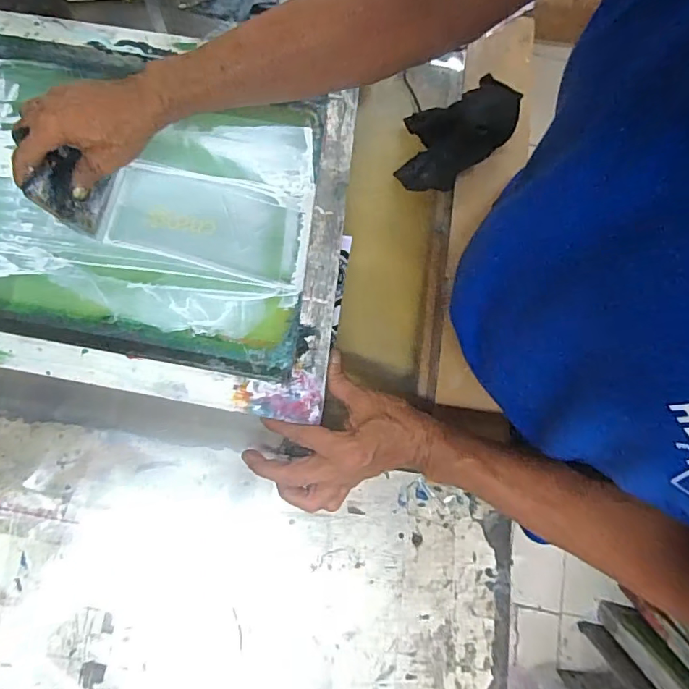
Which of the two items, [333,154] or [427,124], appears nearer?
[333,154]

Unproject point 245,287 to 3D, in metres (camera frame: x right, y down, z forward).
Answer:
(-0.101, -0.060, 0.476)

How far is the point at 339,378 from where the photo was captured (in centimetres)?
45.6

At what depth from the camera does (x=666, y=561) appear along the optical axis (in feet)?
1.179

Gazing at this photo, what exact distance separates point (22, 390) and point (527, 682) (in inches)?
49.02

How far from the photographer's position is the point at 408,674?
479 mm

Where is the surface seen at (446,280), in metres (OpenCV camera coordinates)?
(0.105, -0.072, 0.524)

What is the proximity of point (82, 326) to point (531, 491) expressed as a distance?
0.423 metres

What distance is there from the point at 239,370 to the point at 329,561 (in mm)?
195

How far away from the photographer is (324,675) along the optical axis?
18.58 inches

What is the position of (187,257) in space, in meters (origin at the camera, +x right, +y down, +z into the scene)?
(-0.161, -0.091, 0.474)

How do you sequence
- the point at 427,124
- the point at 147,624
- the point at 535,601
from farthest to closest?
the point at 535,601, the point at 427,124, the point at 147,624

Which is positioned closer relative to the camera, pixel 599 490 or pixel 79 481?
pixel 599 490

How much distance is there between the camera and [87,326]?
17.99 inches

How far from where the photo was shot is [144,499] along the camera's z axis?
46.3 centimetres

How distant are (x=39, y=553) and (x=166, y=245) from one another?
0.311 m

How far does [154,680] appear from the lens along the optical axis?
447 millimetres

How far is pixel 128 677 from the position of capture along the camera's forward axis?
1.469ft

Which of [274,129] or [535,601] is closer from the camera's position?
[274,129]

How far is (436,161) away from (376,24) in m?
0.182

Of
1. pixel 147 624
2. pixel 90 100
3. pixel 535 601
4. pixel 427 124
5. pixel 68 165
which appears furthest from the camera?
pixel 535 601

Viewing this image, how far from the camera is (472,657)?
487 millimetres

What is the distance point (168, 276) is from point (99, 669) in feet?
1.170
